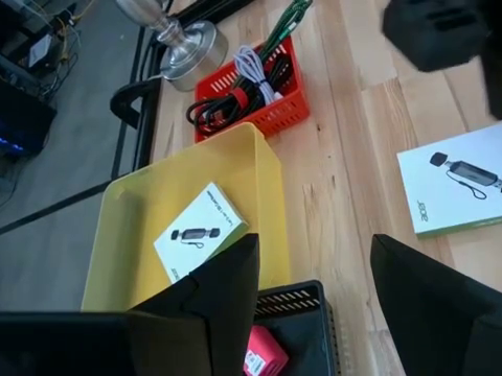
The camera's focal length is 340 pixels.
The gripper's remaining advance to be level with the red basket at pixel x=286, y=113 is 31.5 cm.
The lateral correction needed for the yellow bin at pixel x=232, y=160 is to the left.
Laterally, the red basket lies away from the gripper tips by 1.2 cm to the left.
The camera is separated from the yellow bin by 44.3 cm.
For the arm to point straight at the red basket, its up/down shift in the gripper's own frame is 0.5 cm up.
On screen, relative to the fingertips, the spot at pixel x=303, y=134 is higher.
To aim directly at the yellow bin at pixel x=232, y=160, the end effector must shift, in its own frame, down.
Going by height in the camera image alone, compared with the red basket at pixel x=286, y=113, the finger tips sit lower.
